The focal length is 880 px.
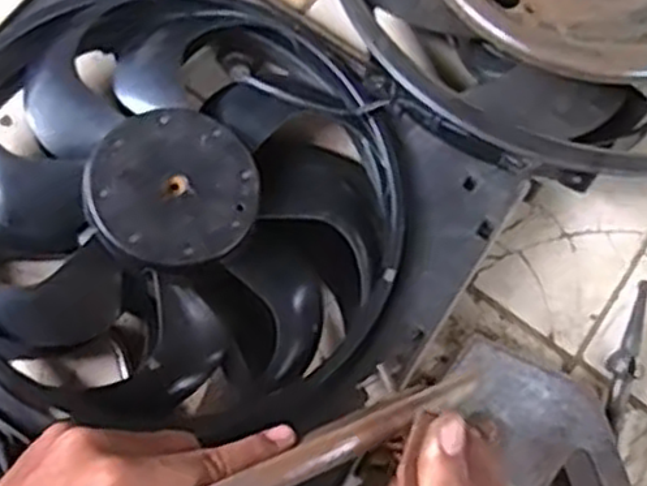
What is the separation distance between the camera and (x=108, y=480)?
0.358 metres

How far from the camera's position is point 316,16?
34.15 inches

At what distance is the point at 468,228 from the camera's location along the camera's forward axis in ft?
2.489

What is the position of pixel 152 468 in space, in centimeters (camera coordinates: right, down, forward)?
(-7.1, 9.4, 36.9)

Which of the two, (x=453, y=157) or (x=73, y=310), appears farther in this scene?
(x=453, y=157)

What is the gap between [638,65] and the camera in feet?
2.288

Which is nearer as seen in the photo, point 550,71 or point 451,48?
point 550,71

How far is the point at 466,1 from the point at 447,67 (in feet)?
0.325

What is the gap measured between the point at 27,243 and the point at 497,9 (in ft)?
1.412

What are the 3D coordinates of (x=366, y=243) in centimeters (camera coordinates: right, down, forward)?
(3.6, 0.0, 74.6)

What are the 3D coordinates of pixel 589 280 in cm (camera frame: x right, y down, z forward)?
(24.6, 3.5, 81.6)

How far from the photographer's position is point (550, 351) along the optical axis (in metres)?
0.790

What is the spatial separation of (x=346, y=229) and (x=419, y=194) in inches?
3.16

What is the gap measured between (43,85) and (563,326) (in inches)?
19.69

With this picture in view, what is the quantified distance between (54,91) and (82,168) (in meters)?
0.078

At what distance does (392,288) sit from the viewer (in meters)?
0.726

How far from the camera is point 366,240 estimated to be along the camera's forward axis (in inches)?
29.43

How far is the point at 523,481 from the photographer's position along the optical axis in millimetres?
686

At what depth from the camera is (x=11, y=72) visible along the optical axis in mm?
735

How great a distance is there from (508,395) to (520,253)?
0.521ft
